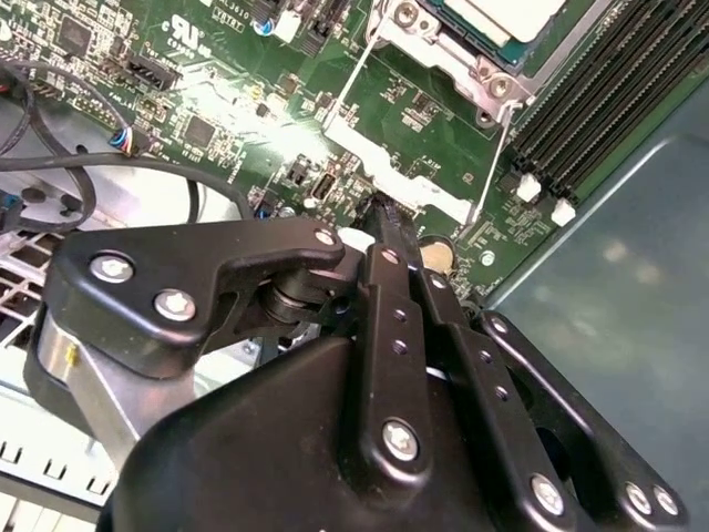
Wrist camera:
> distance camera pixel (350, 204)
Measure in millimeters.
Approximately 210 mm
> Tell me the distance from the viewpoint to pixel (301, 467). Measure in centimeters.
Approximately 6.2 cm
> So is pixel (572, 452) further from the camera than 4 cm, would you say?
Yes
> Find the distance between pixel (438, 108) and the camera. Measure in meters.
Approximately 0.186 m
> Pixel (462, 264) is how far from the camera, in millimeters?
Approximately 224 mm
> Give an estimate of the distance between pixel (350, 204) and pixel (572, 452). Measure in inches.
Approximately 5.6 in
